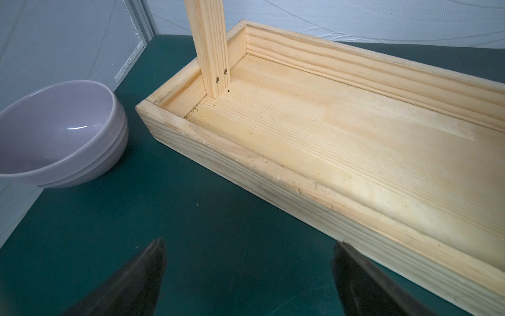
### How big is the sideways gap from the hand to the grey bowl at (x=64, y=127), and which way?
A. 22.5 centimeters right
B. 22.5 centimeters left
B

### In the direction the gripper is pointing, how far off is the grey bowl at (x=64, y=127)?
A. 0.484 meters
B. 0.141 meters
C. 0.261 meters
B

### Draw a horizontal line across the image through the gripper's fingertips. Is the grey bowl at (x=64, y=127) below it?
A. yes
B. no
B

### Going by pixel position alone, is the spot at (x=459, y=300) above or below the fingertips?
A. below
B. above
A

